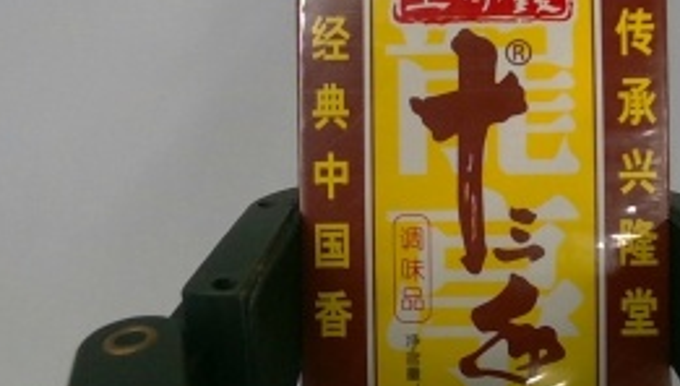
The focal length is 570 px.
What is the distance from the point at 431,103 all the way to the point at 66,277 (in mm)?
157

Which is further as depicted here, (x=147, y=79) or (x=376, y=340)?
(x=147, y=79)

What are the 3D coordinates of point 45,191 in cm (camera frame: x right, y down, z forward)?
(-9.7, 0.0, 20.3)

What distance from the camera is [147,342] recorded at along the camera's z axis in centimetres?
6.5

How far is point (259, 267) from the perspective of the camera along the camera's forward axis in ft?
0.233

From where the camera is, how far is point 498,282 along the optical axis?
78 mm

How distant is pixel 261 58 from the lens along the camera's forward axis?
182mm

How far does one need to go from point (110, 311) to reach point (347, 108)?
0.446 feet

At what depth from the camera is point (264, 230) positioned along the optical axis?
0.263 feet

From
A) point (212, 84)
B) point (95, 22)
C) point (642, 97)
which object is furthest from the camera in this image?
point (95, 22)

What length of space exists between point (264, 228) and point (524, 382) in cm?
4.3

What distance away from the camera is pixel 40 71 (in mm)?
212

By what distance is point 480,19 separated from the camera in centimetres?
7.8

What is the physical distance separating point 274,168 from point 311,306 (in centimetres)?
9.6

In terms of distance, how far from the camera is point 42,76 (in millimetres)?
212

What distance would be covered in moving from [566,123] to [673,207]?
21mm

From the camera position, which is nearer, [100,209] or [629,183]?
[629,183]

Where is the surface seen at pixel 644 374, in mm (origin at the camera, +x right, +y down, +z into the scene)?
(43, 26, 75)

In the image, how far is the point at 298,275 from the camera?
0.082 m

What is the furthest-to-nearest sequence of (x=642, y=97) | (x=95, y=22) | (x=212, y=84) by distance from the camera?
(x=95, y=22)
(x=212, y=84)
(x=642, y=97)

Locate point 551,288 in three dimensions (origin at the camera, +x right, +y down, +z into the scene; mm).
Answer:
(30, 13, 77)

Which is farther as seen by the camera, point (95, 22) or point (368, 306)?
point (95, 22)
